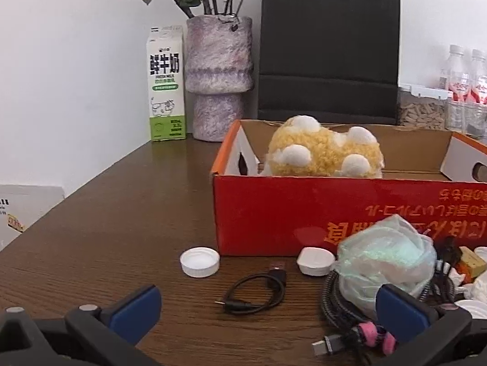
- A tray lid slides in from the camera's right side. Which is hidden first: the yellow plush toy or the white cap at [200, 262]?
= the yellow plush toy
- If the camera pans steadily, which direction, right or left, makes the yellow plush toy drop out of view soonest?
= left
